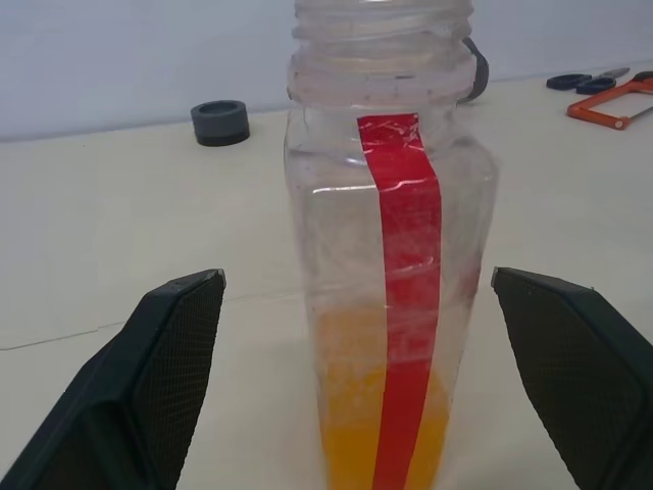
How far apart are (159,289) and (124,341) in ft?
0.05

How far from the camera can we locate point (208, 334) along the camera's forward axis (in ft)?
0.29

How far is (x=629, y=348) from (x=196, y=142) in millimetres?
466

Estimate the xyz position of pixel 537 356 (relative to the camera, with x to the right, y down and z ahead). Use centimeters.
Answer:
(4.3, 2.3, 8.4)

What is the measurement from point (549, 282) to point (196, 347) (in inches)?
2.88

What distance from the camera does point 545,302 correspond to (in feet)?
0.27

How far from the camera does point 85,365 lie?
0.06 meters

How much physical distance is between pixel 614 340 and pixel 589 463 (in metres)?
0.02

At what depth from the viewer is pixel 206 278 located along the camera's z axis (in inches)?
3.61

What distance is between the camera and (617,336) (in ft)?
0.21

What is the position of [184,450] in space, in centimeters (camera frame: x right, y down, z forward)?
(-2.6, 3.7, 7.4)

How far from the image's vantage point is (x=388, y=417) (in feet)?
0.35

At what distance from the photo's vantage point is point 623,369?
0.06 metres

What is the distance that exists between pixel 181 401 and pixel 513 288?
75 mm

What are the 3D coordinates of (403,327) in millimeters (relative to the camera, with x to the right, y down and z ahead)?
(18, 19, 98)

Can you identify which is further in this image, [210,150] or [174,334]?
[210,150]

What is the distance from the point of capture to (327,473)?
14.5 cm

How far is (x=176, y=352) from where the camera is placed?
2.78 inches

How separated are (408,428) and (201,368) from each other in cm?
6.2
